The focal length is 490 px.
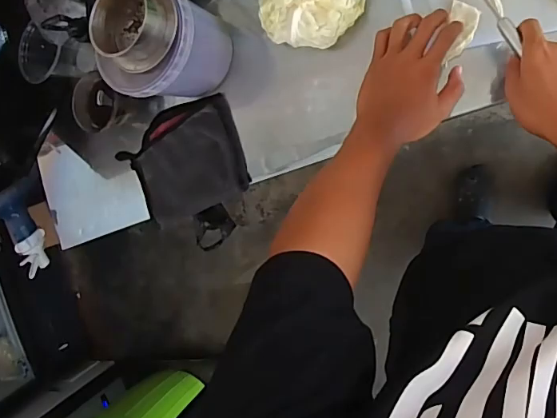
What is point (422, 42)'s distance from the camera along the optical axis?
503mm

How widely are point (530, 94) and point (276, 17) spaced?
11.88 inches

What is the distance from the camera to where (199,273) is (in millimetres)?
1648

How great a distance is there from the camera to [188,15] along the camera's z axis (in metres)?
0.493

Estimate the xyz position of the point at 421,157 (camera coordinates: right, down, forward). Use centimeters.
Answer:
(38.9, -13.9, 128.8)

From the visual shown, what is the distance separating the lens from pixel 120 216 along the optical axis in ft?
2.304

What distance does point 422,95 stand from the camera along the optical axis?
20.29 inches

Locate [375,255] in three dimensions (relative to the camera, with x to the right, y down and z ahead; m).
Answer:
(0.268, 0.128, 1.347)

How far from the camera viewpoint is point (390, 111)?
0.529m

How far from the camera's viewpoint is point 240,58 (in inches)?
25.61

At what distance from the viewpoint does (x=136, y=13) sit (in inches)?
19.37

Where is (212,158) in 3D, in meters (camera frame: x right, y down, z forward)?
(-0.086, -0.061, 0.623)

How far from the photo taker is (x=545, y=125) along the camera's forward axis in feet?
1.280
